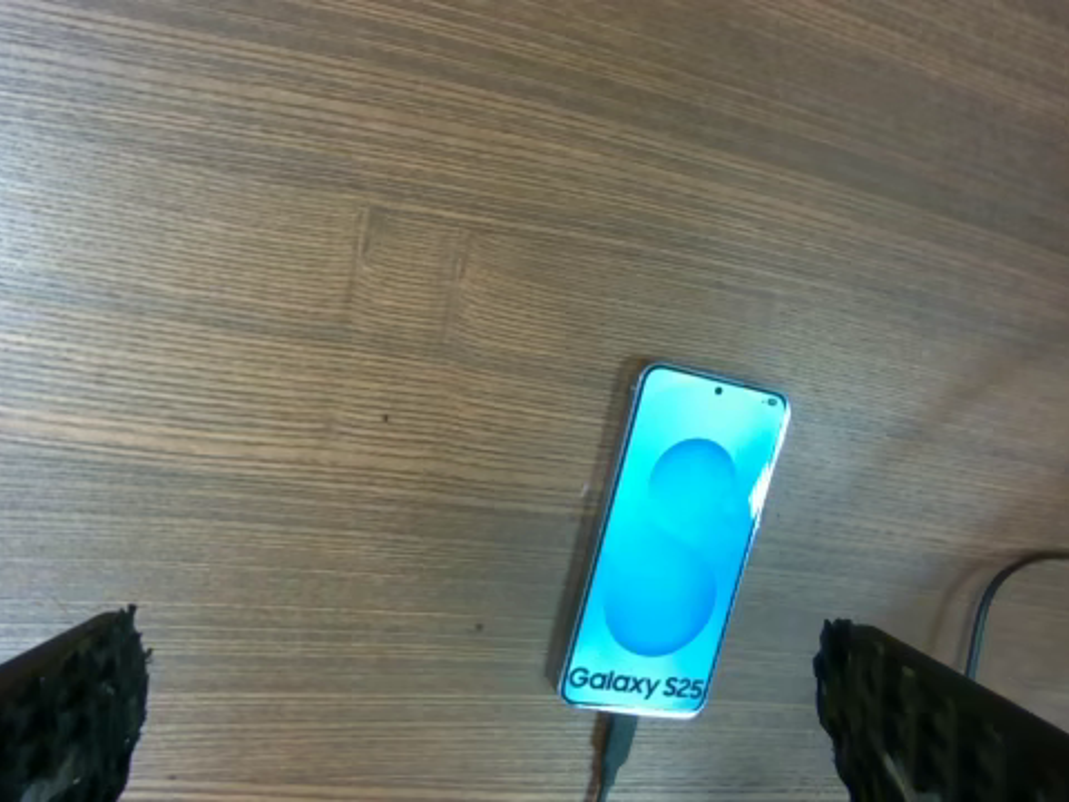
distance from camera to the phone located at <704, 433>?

29.5 cm

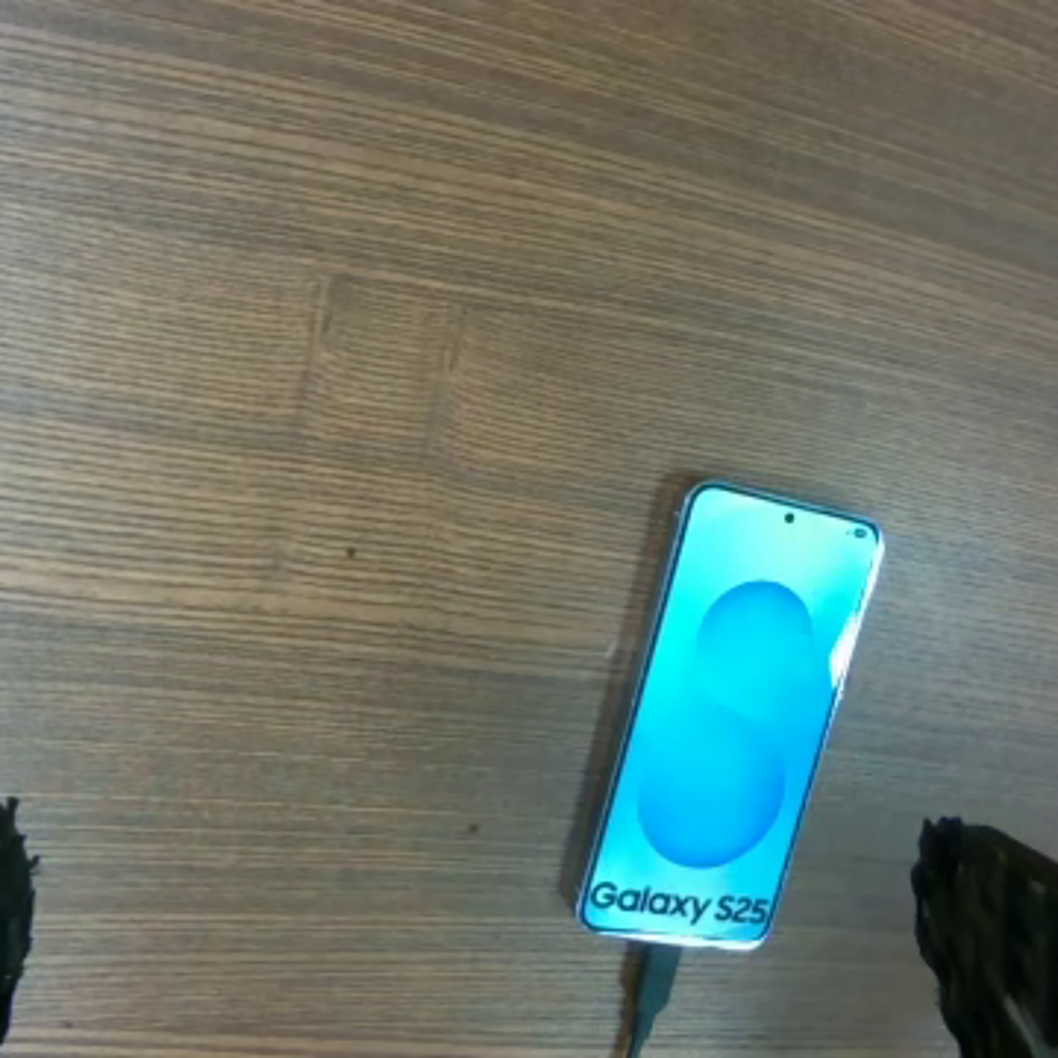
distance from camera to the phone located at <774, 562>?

29.4 cm

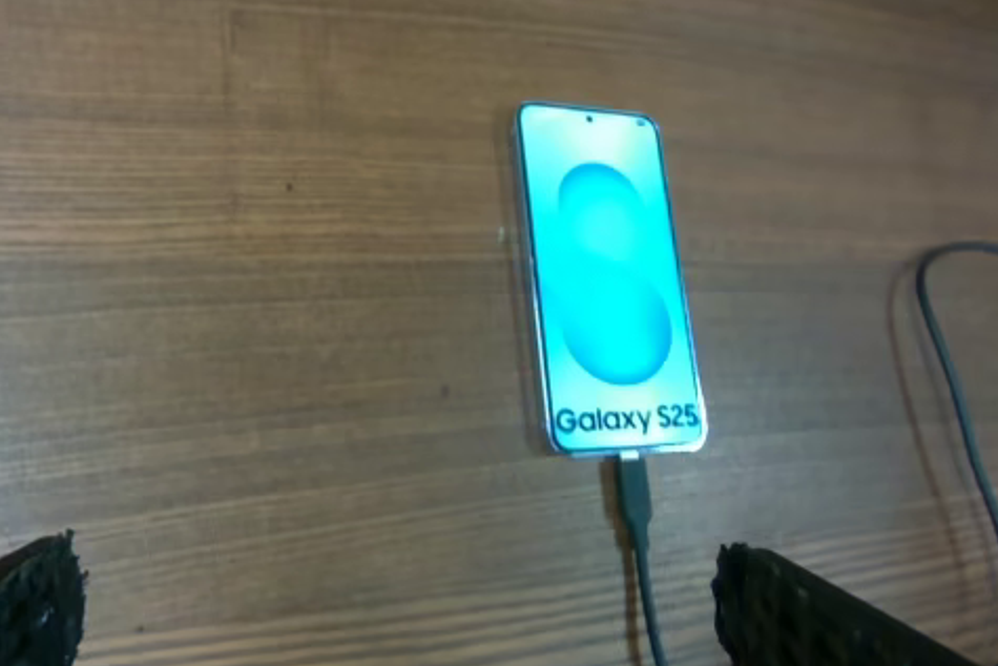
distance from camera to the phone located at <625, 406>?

26.6 cm

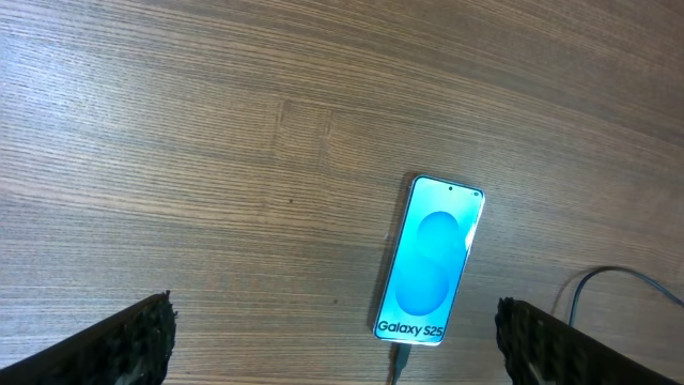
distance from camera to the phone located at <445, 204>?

29.4 cm

